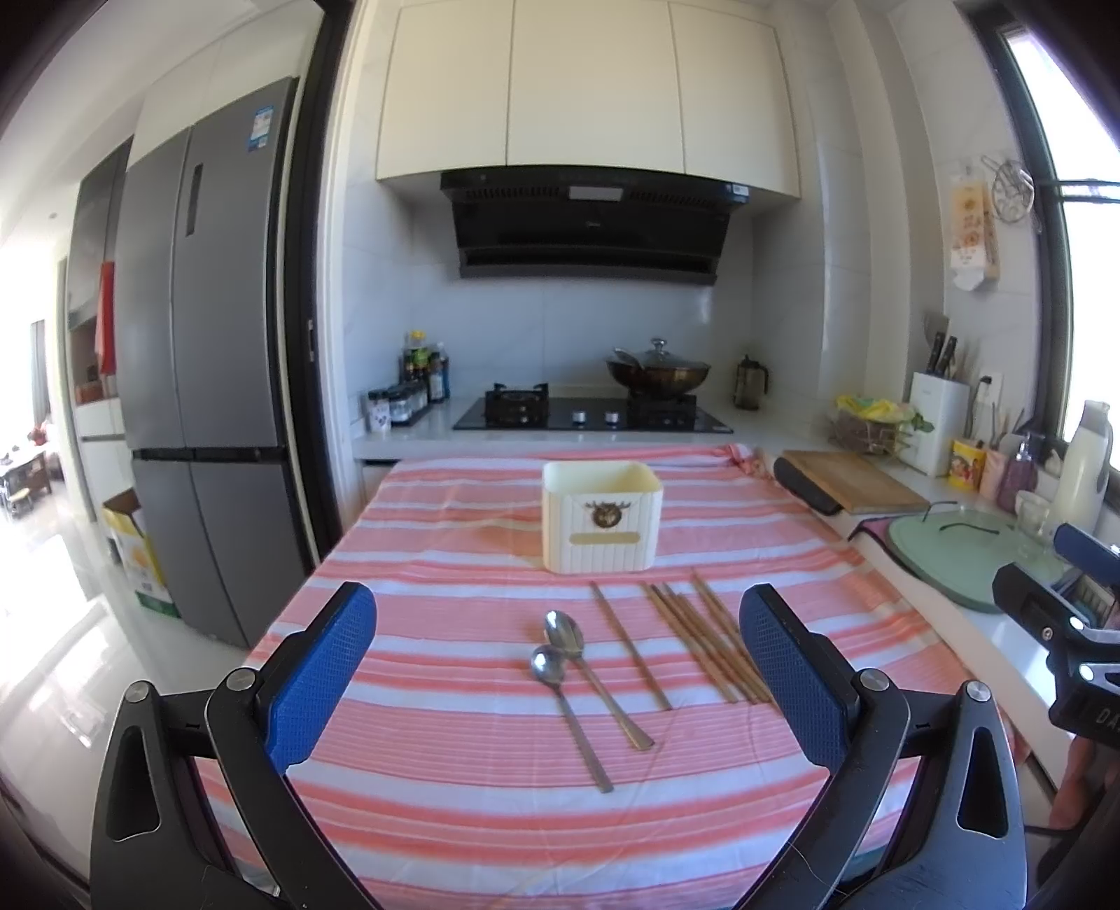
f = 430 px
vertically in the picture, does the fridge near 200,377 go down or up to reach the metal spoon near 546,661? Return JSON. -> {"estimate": "down"}
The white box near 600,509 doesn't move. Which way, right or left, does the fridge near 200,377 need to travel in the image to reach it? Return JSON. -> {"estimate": "right"}
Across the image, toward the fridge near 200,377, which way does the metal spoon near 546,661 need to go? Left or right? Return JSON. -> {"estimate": "left"}
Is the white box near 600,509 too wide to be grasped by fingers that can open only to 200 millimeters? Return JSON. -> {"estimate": false}
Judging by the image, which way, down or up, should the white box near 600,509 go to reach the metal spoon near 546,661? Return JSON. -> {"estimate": "down"}
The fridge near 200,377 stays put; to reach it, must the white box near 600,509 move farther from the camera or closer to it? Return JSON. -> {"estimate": "farther"}
